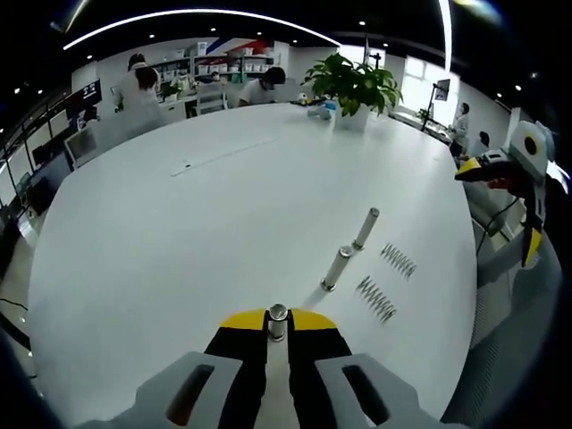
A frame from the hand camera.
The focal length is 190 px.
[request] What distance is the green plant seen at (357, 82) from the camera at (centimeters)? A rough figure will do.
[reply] I'd estimate 51 cm.
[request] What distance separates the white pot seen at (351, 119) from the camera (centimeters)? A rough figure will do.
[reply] Maybe 65 cm.
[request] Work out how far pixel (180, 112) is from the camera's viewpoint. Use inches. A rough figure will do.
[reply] 82 in.
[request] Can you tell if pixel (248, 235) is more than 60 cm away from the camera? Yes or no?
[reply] no
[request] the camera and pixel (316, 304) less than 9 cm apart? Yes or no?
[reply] no
